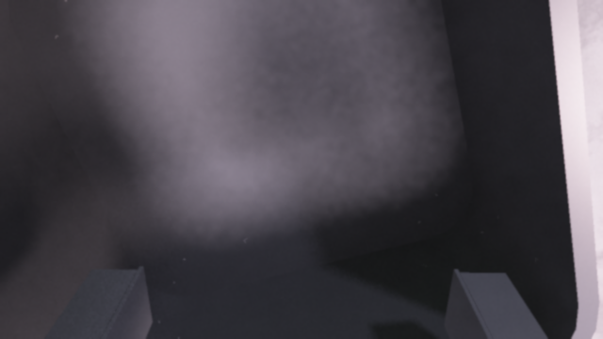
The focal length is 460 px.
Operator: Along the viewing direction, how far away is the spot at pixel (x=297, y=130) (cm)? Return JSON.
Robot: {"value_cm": 18.8}
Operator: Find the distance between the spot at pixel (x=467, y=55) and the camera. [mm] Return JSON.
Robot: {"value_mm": 154}
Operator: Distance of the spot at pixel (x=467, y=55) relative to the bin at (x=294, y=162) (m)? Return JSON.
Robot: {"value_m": 0.079}
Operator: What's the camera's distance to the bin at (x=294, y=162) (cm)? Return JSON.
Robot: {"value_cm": 19.3}
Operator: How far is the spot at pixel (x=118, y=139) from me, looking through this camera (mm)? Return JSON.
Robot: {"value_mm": 191}
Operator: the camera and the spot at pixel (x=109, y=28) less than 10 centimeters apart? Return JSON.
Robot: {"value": false}
